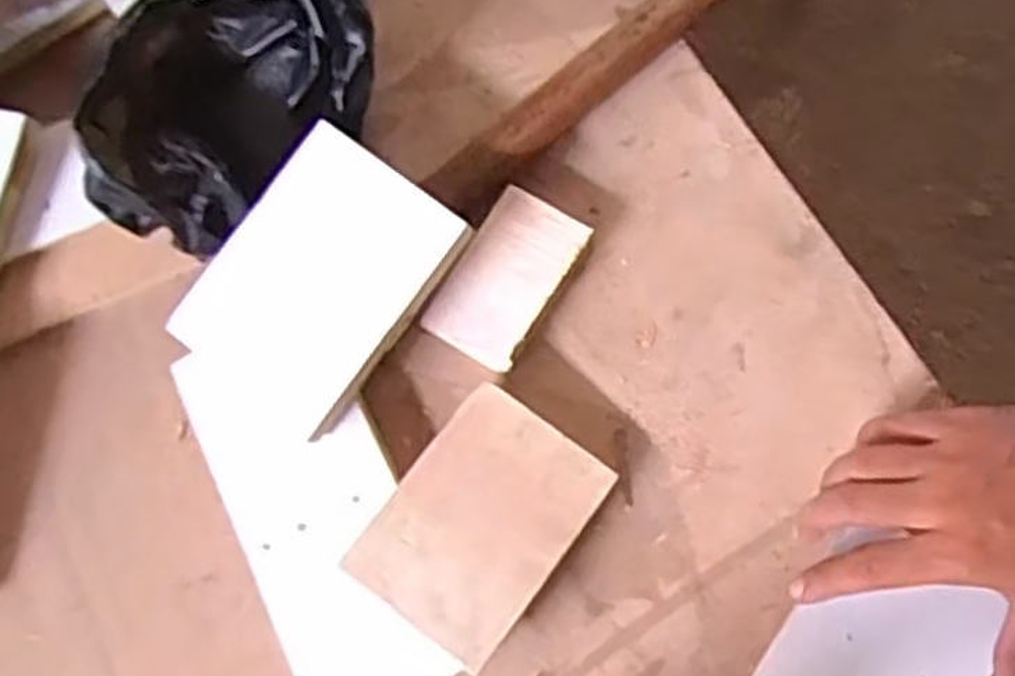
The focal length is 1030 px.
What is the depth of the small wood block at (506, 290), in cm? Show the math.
Endpoints: (552, 206), (459, 352)
Actual size ≈ 10.2 cm
Size in pixels = √((552 - 459)² + (352 - 206)²) = 173 px
Distance from the camera = focal length · actual size / size in pixels = 1030 · 10.2 / 173 = 60.7 cm
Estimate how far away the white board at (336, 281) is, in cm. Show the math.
Endpoints: (400, 173), (241, 383)
Actual size ≈ 15.0 cm
Size in pixels = √((400 - 241)² + (383 - 173)²) = 263 px
Distance from the camera = focal length · actual size / size in pixels = 1030 · 15.0 / 263 = 58.7 cm
